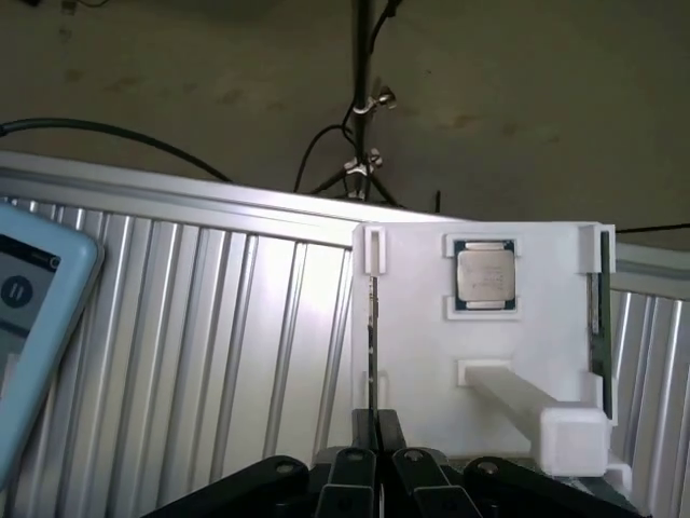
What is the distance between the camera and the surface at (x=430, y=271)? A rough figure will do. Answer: It's roughly 33 cm from the lens.
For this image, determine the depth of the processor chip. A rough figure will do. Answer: Roughly 31 cm.
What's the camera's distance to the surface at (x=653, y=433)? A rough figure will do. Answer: Somewhere near 33 cm.
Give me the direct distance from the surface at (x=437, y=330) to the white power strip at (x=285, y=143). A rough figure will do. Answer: There isn't a white power strip in this view.
